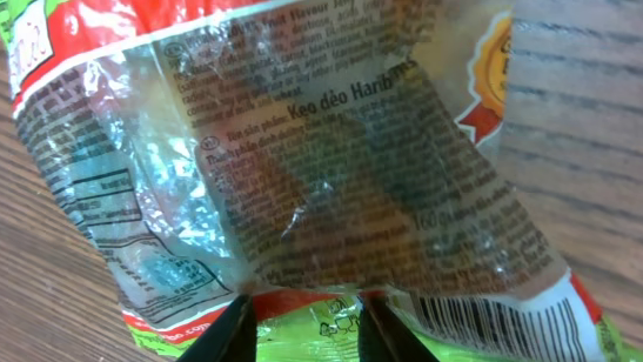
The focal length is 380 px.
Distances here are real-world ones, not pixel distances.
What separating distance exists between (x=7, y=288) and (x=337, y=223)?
16.2cm

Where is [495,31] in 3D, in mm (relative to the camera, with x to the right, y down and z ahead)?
(38, -32, 83)

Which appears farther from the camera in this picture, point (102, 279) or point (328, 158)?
point (102, 279)

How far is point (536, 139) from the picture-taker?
93 millimetres

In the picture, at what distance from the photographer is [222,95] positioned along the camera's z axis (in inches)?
2.75

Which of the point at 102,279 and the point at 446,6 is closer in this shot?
the point at 446,6

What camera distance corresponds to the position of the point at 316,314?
91 mm

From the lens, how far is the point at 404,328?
0.246 feet

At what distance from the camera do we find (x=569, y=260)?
0.325 ft

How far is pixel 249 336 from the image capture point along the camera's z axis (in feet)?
0.28

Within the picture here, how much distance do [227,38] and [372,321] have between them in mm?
63

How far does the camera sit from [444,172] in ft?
0.25

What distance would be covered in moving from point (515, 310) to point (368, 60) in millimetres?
61

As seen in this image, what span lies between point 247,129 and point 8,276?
15.2cm

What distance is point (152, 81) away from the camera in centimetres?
6.9

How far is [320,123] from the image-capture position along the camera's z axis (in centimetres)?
7.3

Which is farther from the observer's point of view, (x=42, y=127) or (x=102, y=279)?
(x=102, y=279)

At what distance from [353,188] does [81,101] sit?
0.06 metres

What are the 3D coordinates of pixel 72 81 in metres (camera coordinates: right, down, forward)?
(-0.048, -0.019, 0.071)

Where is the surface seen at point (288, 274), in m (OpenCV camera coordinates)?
(-0.007, 0.020, 0.084)

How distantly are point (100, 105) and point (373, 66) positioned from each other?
0.05m
